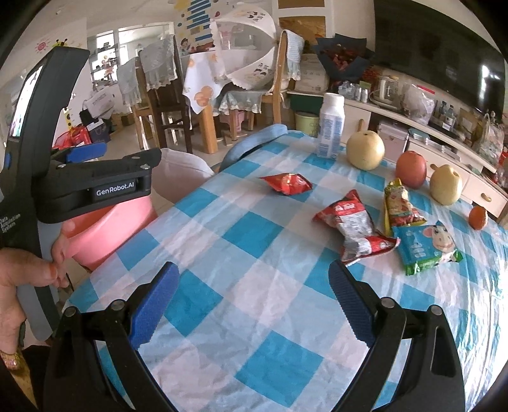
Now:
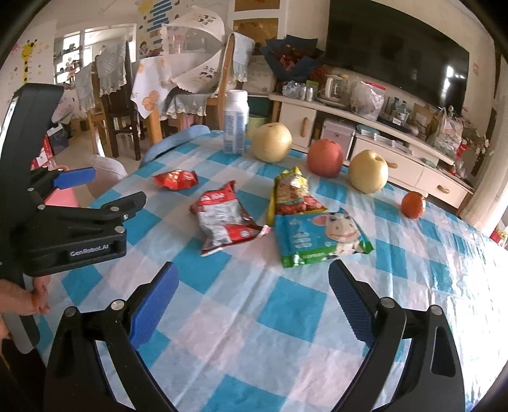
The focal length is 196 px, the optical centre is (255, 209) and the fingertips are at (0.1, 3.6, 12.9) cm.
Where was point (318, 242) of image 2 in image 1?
[429, 252]
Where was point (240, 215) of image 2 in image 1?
[370, 227]
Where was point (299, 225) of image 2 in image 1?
[414, 236]
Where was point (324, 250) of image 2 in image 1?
[434, 259]
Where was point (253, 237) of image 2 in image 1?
[389, 248]
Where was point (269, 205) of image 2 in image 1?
[384, 216]
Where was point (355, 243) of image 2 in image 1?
[452, 253]
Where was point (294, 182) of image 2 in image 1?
[403, 194]
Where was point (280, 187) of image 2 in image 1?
[391, 198]
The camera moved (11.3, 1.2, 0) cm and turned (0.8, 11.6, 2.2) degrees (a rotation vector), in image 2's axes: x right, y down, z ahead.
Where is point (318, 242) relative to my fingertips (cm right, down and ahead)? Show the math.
Same point in image 1: (429, 252)
Lens distortion: too large to triangulate
Depth ≈ 20.7 cm
Right of the camera ≈ 7.0 cm
Down from the camera ≈ 3.6 cm
From the fingertips = (right, down, depth) − fingertips = (7.0, 3.6, 20.7) − (0.1, 3.6, 12.9) = (6.9, 0.0, 7.8) cm
Is that point where the fingertips would close? no
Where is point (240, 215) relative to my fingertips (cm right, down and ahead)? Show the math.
Same point in image 1: (370, 227)
Lens distortion: too large to triangulate
Depth ≈ 23.1 cm
Right of the camera = (x − centre x) × depth ÷ focal length = (240 − 255) × 23.1 ÷ 196 = -1.8 cm
Down from the camera = (y − centre y) × depth ÷ focal length = (215 − 209) × 23.1 ÷ 196 = 0.7 cm
From the fingertips = (right, down, depth) − fingertips = (-1.8, 0.7, 23.1) − (0.1, 3.6, 12.9) = (-1.9, -2.9, 10.2) cm
Is that point where the fingertips would close? no
